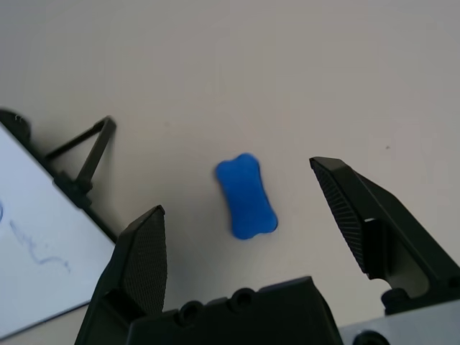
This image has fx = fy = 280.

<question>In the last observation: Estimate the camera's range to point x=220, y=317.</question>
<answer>2.5 inches</answer>
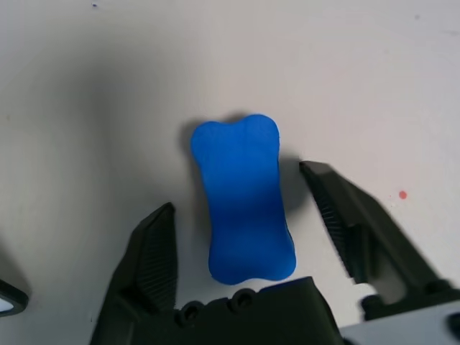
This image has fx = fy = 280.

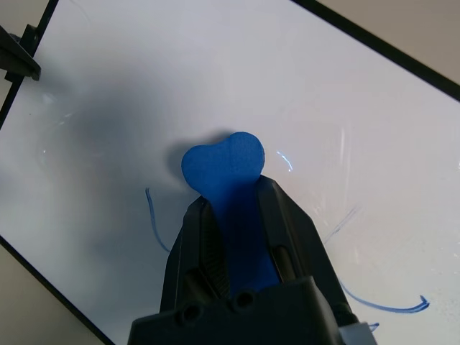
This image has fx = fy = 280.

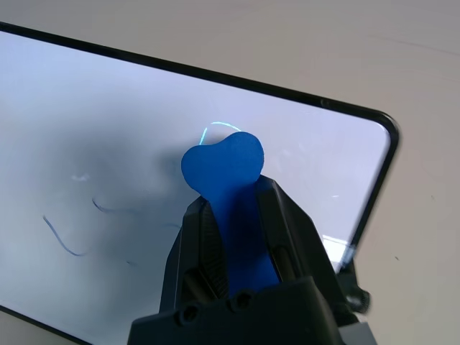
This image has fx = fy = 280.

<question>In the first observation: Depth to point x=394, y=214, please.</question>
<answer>3.1 inches</answer>
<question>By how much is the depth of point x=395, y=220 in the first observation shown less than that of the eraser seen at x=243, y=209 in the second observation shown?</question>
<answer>1.9 inches</answer>
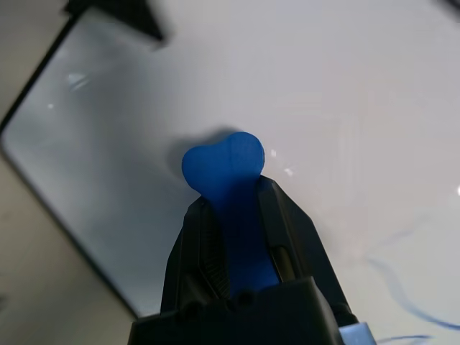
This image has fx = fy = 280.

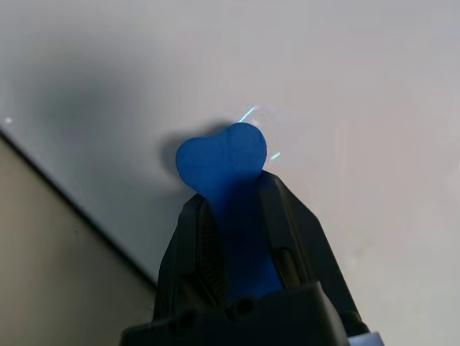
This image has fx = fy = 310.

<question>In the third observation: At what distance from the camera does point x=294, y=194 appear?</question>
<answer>6.0 inches</answer>
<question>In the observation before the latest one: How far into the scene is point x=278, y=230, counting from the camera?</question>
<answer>3.6 inches</answer>
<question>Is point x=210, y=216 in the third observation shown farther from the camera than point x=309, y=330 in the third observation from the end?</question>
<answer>yes</answer>
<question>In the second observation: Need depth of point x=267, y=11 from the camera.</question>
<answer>5.3 inches</answer>
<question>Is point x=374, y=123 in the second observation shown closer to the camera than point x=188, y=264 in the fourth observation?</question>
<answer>no</answer>
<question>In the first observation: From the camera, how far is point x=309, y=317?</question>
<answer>2.3 inches</answer>
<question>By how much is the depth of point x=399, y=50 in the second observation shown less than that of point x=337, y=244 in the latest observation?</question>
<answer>1.2 inches</answer>
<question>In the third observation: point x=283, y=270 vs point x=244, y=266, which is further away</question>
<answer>point x=244, y=266</answer>
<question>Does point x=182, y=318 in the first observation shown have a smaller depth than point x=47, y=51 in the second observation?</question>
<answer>yes</answer>
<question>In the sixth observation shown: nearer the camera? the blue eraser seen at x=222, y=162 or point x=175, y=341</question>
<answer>point x=175, y=341</answer>
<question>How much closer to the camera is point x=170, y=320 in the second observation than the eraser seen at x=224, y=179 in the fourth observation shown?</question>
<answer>2.1 inches</answer>
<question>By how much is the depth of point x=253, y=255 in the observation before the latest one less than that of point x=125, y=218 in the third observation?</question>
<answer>1.5 inches</answer>
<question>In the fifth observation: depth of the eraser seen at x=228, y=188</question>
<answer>5.0 inches</answer>
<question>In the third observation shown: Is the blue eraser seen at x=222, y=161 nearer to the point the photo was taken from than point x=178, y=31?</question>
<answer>yes</answer>
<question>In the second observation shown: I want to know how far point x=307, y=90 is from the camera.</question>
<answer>5.5 inches</answer>
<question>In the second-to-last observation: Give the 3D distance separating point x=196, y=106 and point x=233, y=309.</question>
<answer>4.3 inches</answer>
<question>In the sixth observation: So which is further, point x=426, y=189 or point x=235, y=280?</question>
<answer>point x=426, y=189</answer>
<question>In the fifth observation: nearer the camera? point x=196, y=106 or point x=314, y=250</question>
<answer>point x=314, y=250</answer>
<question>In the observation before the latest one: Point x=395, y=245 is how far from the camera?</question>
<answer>6.0 inches</answer>
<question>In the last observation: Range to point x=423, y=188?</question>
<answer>6.2 inches</answer>
